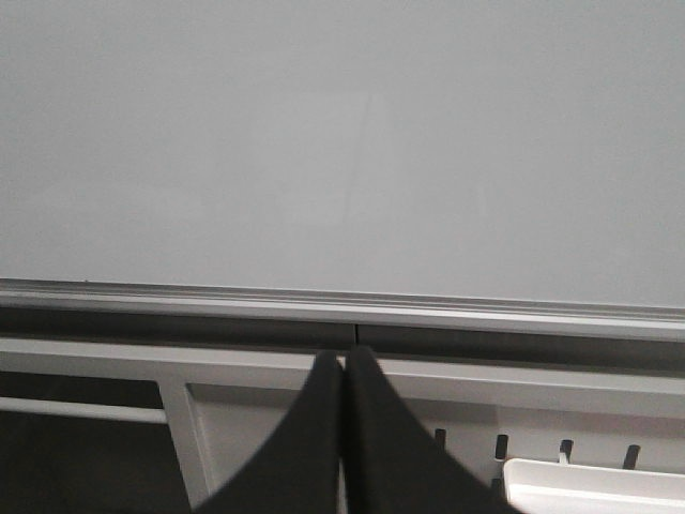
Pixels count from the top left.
How far to go forward till I'm level with the small white tray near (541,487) in cm?
16.8
left or right of the gripper, the small white tray?
right
tell me up or down in the wrist image to point at the small white tray
down
